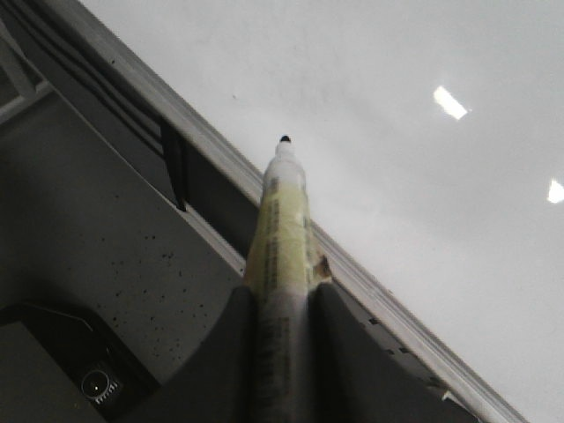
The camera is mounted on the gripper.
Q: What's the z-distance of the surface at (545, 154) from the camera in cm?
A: 21.2
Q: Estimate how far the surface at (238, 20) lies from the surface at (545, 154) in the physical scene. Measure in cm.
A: 18.5
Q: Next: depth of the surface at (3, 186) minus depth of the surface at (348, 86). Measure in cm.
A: 85.7
